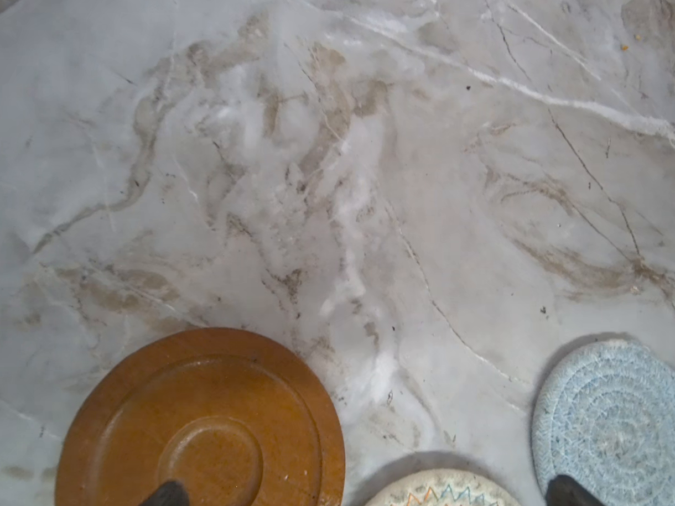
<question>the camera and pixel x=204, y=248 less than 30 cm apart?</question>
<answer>yep</answer>
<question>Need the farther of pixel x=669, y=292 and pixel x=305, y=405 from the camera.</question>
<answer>pixel x=669, y=292</answer>
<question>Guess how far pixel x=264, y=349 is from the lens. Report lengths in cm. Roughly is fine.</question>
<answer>16</answer>
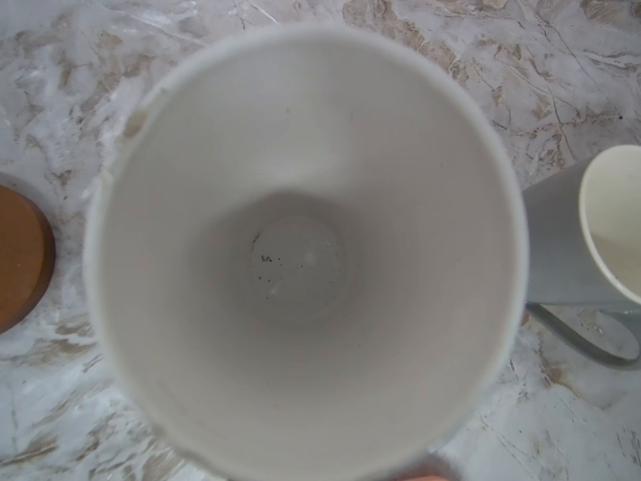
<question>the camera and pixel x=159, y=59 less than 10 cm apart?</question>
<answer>nope</answer>
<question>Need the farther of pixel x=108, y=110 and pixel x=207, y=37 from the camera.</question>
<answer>pixel x=207, y=37</answer>
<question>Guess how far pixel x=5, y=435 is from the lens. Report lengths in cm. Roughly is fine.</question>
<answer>16</answer>
